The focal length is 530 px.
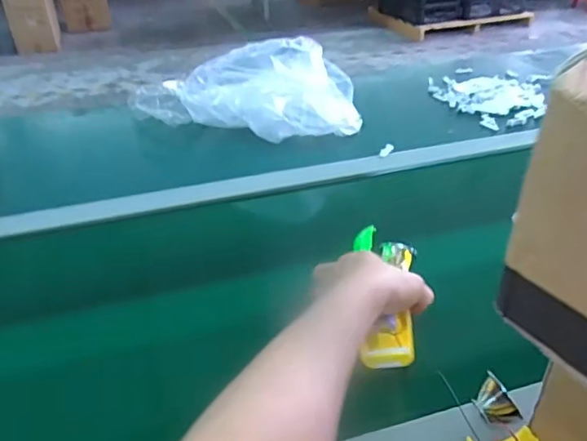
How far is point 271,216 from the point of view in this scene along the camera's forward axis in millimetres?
1083

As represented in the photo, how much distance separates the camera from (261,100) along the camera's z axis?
0.899 m

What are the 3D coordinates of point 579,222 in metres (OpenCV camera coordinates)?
(0.074, 0.001, 0.139)

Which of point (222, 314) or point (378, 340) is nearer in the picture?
point (378, 340)

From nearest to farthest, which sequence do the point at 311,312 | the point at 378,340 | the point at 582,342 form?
1. the point at 582,342
2. the point at 311,312
3. the point at 378,340

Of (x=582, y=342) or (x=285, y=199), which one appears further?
(x=285, y=199)

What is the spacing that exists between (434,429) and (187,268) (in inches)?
29.69

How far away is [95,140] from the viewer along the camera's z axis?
1036 millimetres

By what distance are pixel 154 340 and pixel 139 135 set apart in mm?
422

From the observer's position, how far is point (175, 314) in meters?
1.094

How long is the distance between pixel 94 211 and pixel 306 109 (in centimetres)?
42.0

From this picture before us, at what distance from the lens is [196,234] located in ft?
3.515

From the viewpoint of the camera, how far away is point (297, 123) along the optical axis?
0.910 metres

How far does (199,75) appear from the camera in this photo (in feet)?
3.052

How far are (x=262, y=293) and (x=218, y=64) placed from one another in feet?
1.553

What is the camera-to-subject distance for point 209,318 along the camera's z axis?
1126mm

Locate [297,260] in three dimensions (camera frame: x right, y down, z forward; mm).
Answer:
(9, 84, 1108)

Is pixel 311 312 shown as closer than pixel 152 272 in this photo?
Yes

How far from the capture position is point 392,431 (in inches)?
16.12

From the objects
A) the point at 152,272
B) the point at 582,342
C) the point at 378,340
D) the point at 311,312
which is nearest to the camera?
the point at 582,342

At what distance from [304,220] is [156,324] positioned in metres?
0.371

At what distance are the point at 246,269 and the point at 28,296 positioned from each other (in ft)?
1.336

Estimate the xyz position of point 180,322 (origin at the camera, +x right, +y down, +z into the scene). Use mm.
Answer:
(-232, 209, 1101)
